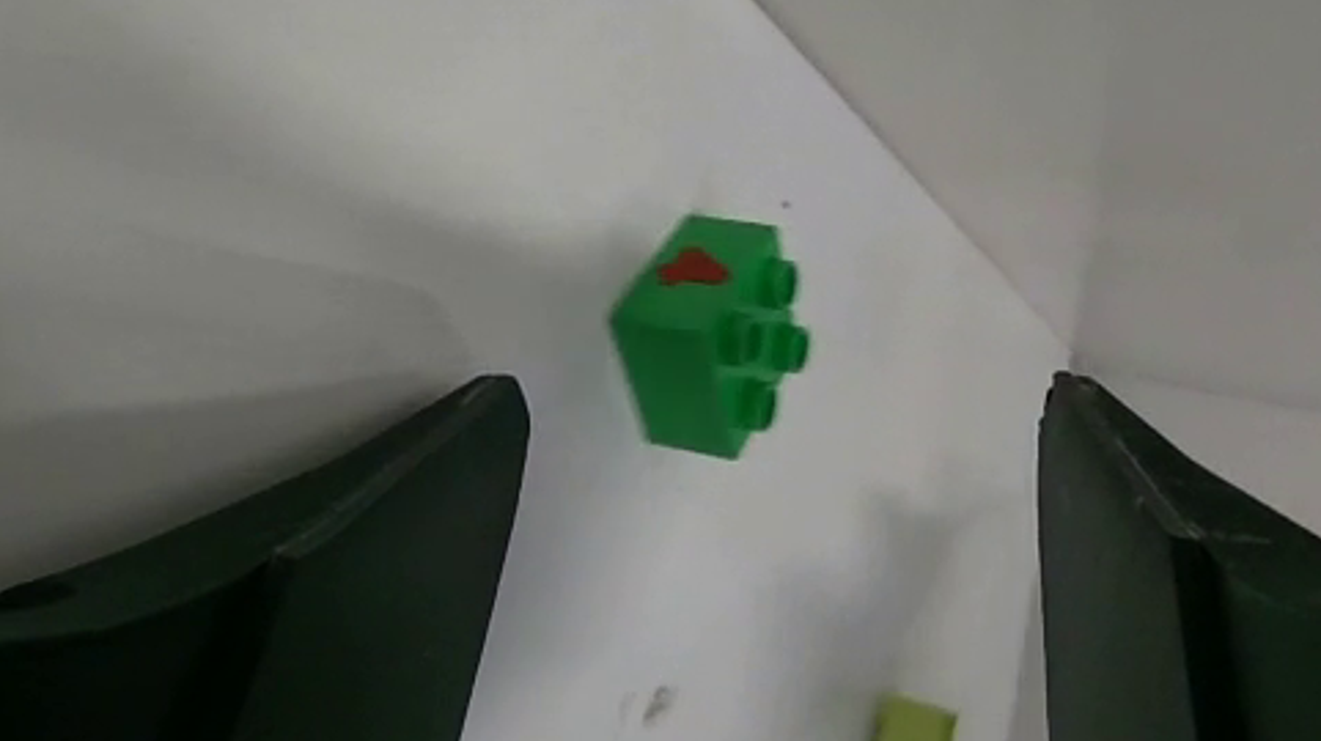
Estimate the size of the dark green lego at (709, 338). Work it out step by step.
Physical span ≈ 4.2 cm
Edge pixels: (691, 449), (729, 221)
Span in pixels = √((729 - 691)² + (449 - 221)²) = 231 px
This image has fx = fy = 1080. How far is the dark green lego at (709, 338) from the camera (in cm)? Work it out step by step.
Depth = focal length × physical span / span in pixels = 1080 × 4.2 / 231 = 19.6 cm
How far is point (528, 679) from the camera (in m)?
0.177
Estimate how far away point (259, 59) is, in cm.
11.4
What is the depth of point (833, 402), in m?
0.297
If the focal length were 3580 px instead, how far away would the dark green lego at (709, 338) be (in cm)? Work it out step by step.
Depth = focal length × physical span / span in pixels = 3580 × 4.2 / 231 = 65.1 cm
